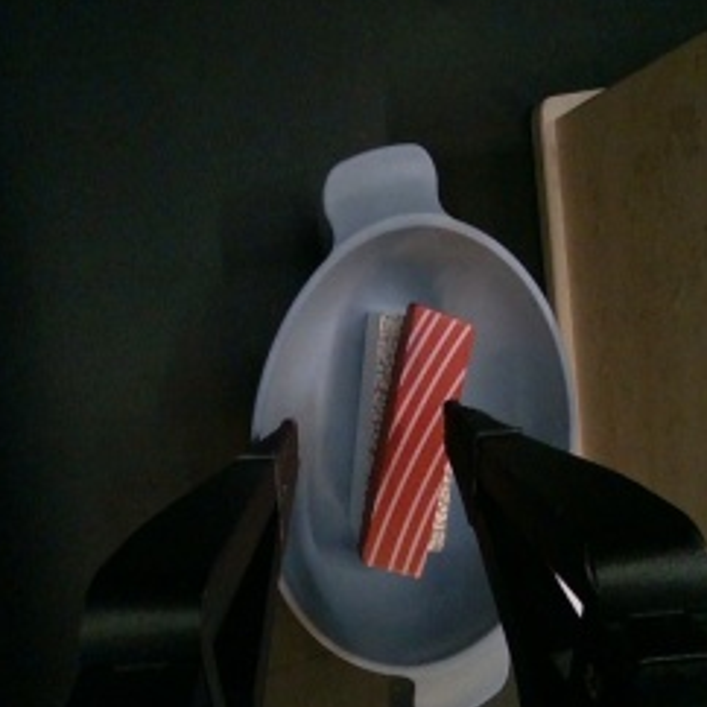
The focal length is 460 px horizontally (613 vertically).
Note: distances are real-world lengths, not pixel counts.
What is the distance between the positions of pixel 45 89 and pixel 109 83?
2.5 cm

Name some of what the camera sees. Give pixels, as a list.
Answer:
- pale bowl (340, 305)

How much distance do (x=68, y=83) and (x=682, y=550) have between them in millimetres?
237

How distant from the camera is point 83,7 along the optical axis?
0.192 m

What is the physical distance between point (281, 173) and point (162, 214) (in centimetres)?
5.4

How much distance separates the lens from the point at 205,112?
201mm

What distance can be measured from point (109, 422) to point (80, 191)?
0.246 ft

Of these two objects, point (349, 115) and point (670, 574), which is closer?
point (670, 574)

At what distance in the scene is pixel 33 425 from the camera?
7.75 inches

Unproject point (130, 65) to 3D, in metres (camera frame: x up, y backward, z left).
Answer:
(0.092, -0.196, 0.095)

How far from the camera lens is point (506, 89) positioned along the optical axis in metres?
0.222

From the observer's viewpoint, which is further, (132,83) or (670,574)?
(132,83)

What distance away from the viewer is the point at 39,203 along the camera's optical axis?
0.632 ft

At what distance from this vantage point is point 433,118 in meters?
0.217

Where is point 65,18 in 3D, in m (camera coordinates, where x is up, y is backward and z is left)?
(0.104, -0.191, 0.119)

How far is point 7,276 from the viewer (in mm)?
192

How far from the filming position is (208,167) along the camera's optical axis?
202 mm
